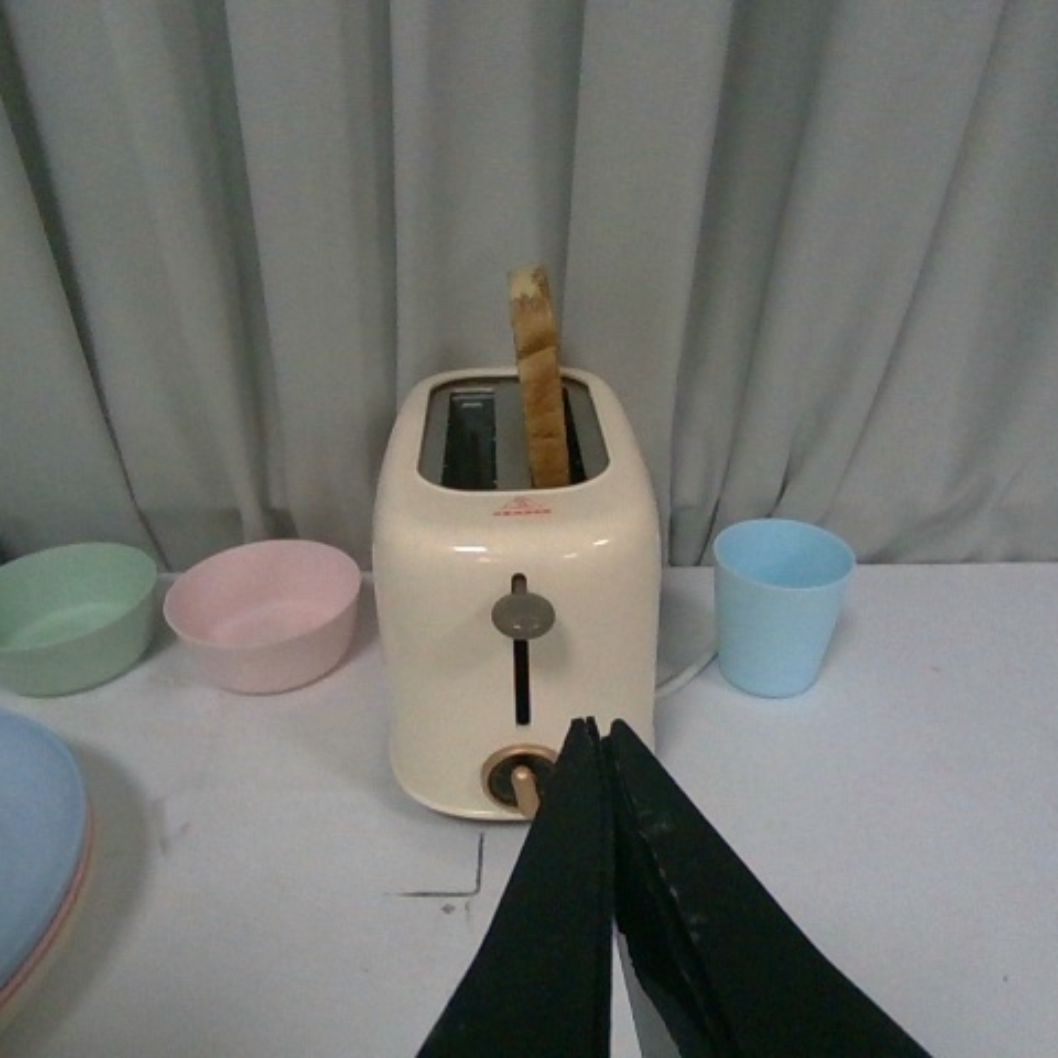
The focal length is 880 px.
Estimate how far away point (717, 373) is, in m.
0.528
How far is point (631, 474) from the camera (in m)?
0.394
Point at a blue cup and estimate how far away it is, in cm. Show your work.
Position in the image: (759, 655)
Edge pixels: (784, 521), (784, 695)
Size in pixels = 695 - 521 = 174 px
True size ~ 10.0 cm
Depth = focal length * true size / size in pixels = 880 * 10.0 / 174 = 50.6 cm
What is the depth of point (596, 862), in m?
0.075
